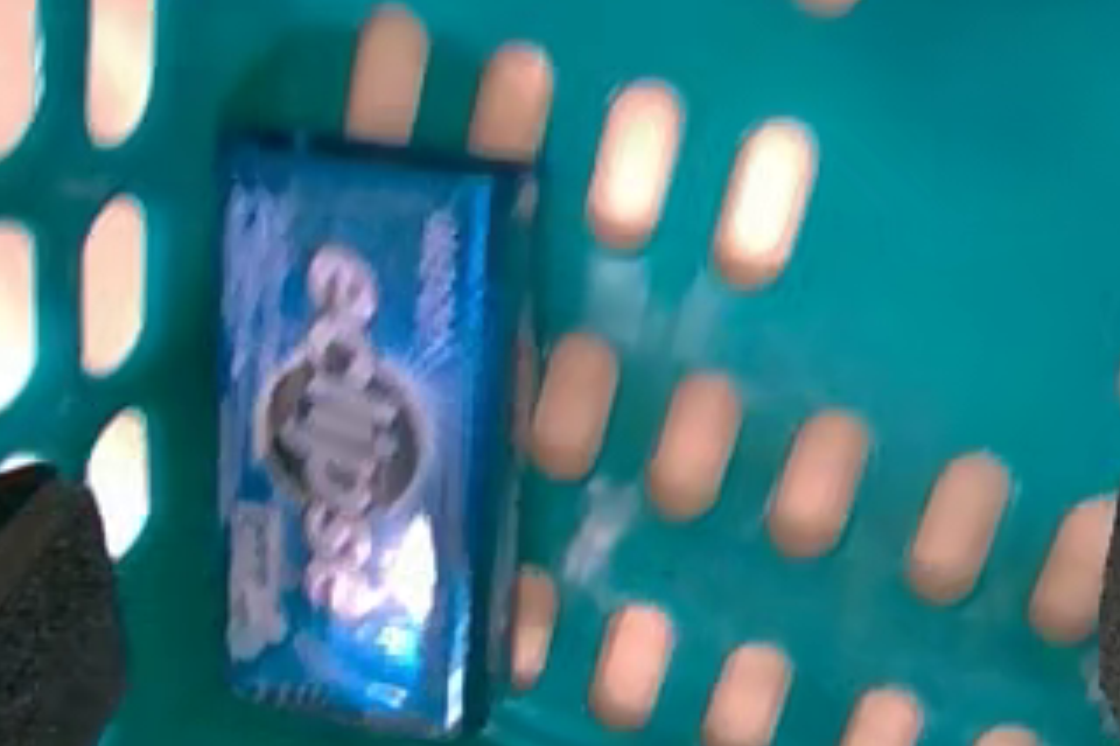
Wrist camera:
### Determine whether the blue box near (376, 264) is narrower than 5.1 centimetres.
yes

